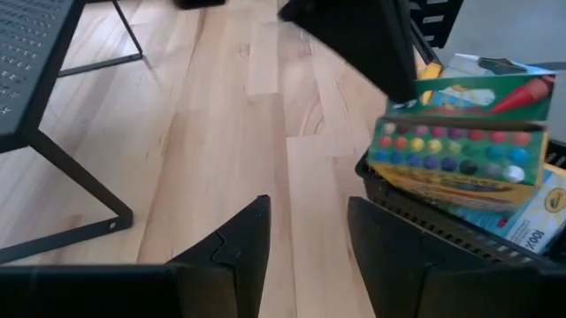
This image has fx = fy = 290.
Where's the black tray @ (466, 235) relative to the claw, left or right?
Right for the black tray @ (466, 235).
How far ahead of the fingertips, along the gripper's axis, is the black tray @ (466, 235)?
Close to 2.0 in.
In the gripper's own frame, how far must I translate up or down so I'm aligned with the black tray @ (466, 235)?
It's 1.8 in down in the gripper's frame.
